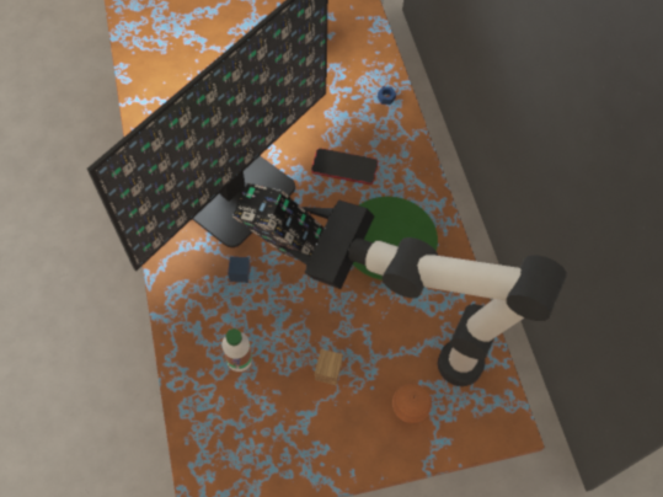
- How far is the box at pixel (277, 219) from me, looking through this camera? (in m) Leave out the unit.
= 1.34
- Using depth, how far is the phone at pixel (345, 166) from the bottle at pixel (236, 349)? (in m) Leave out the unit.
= 0.53
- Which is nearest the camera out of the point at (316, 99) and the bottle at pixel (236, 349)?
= bottle at pixel (236, 349)
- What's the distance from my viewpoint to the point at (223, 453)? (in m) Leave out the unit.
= 1.49
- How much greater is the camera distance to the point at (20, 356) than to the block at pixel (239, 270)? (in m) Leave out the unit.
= 0.77
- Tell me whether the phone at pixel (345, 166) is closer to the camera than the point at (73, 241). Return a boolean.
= true
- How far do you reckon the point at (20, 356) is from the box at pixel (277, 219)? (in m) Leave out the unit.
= 1.41
